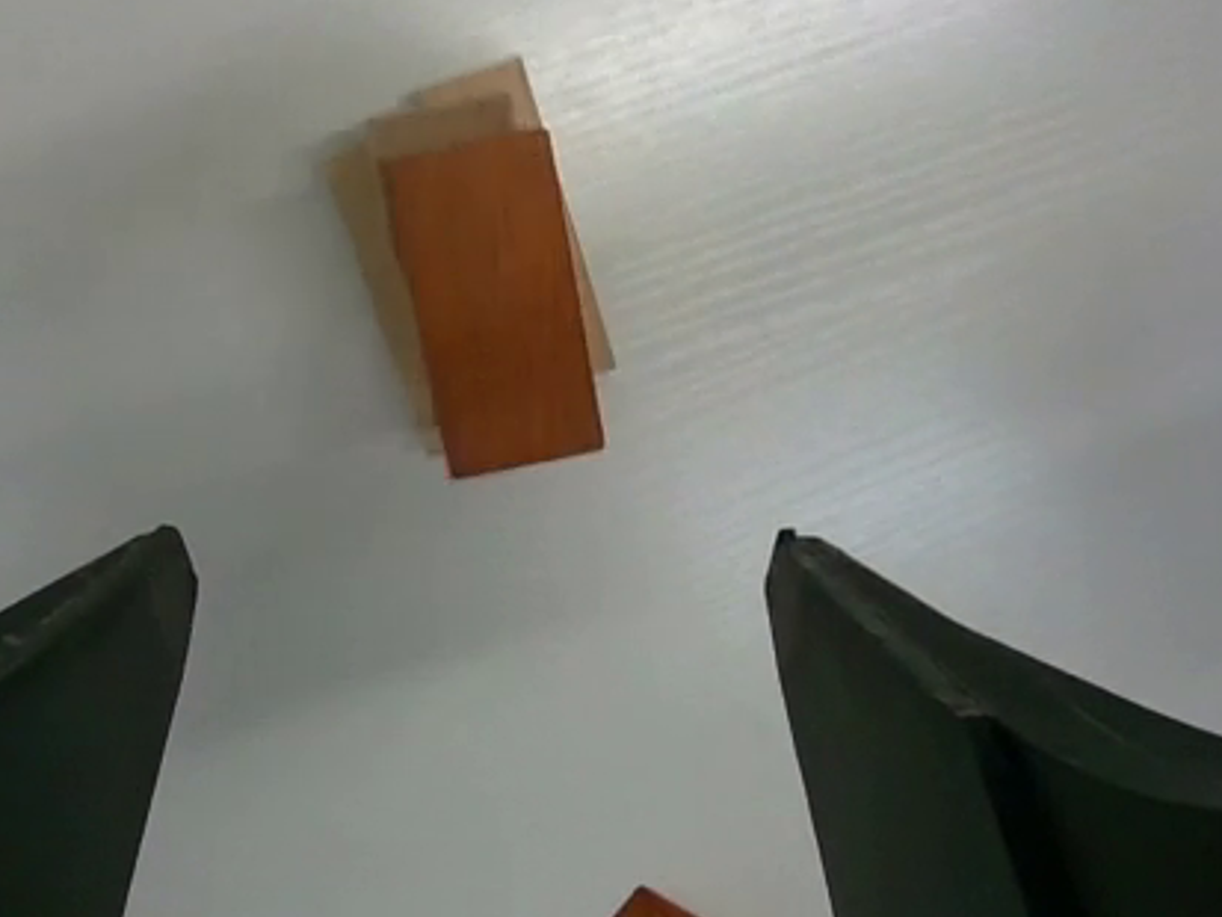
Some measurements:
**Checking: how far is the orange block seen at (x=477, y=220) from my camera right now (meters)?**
0.213 m

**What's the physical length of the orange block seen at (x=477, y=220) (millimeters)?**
60 mm

